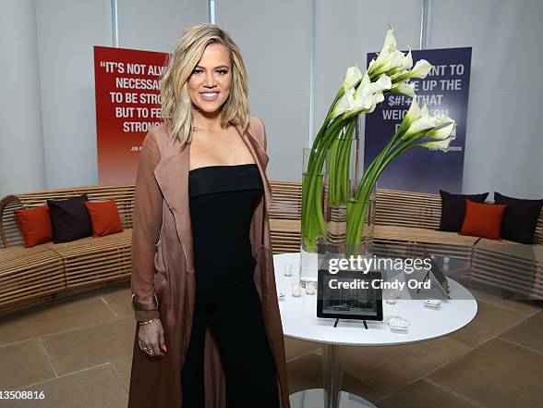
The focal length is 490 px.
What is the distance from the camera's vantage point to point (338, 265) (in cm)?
227

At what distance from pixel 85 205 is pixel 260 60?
3.59 m

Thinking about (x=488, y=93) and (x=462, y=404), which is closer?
(x=462, y=404)

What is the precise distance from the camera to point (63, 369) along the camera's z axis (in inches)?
124

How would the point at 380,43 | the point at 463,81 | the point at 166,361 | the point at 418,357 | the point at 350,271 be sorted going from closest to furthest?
the point at 166,361 → the point at 350,271 → the point at 418,357 → the point at 463,81 → the point at 380,43

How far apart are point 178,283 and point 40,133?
4068 millimetres

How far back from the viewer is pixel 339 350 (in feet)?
7.81

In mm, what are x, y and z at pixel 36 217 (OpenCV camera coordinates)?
(-2104, 124, 4332)

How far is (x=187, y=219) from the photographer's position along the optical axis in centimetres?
151

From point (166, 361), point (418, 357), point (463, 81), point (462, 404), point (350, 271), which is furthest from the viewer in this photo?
point (463, 81)

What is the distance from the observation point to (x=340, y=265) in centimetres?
226

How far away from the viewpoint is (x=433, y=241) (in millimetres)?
4565

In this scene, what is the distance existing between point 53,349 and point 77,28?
4014 millimetres

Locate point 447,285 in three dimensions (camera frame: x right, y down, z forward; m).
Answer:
(0.86, 0.40, 2.38)

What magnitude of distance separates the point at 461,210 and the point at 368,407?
282cm

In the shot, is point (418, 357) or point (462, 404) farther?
point (418, 357)

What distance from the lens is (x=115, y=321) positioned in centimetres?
390

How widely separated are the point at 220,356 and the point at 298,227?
3354mm

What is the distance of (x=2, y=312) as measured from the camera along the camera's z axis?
12.9 feet

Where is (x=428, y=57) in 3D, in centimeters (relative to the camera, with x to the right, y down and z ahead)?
(166, -155, 517)

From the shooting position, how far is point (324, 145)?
2204mm

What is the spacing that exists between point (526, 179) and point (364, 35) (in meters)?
2.59

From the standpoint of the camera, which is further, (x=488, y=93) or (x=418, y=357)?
(x=488, y=93)
